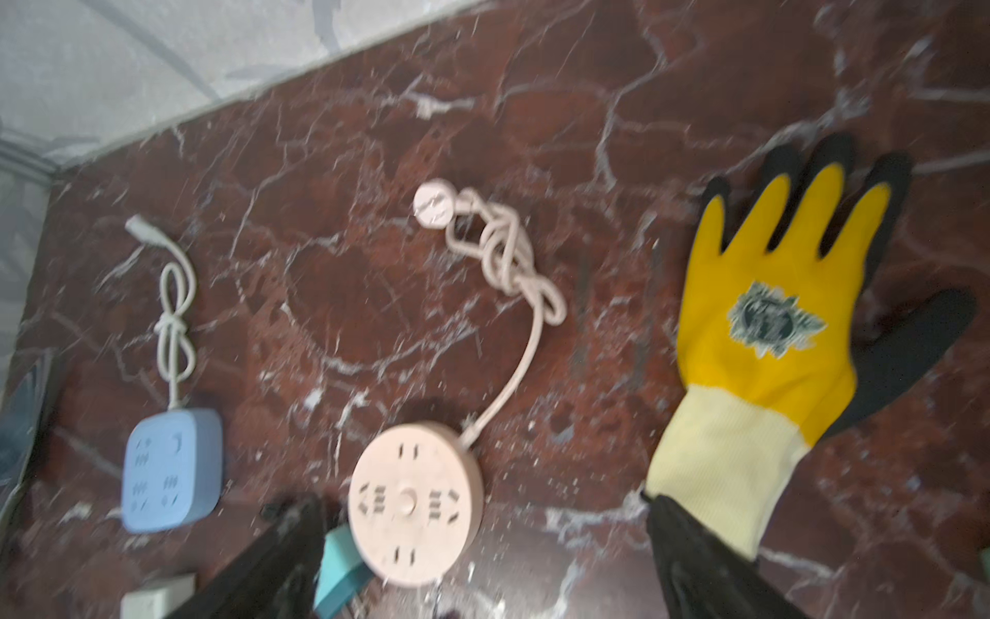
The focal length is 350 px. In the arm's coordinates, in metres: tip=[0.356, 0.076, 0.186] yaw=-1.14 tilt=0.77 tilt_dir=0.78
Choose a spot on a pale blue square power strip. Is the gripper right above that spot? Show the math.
Pale blue square power strip: pixel (173, 465)
Where the gripper would land: (560, 446)
Offset right in the picture ~ -0.358 m
Offset up in the picture ~ -0.029 m
Picture right, in the arm's axes = (cos(yaw), sin(yaw)) = (cos(-1.14), sin(-1.14)) = (0.418, -0.909)
Picture up, in the arm's axes = (-sin(yaw), cos(yaw)) = (0.909, 0.418)
Move = offset right * picture right + offset up * picture up = -0.358 * (0.418, -0.909) + (-0.029) * (0.909, 0.418) = (-0.176, 0.313) m
Target = tip + move = (0.356, 0.076) + (-0.176, 0.313) = (0.180, 0.389) m
Distance to move = sqrt((-0.176)**2 + 0.313**2) = 0.359 m
Lined up (within 0.02 m)? 0.359 >= 0.02, so no
